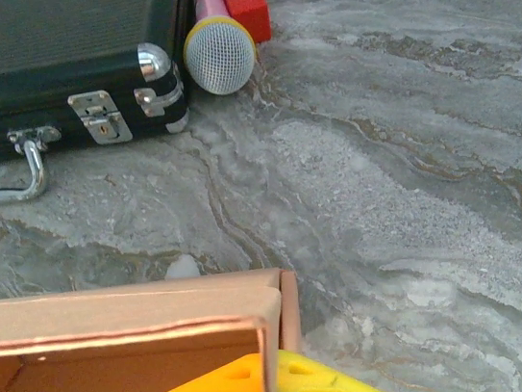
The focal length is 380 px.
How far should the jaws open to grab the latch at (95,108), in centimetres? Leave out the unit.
2.5
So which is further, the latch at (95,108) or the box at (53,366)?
latch
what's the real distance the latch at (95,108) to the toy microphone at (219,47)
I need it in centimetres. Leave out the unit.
9.1
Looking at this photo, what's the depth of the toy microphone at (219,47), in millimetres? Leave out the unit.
252
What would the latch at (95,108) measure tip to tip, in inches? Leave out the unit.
1.5
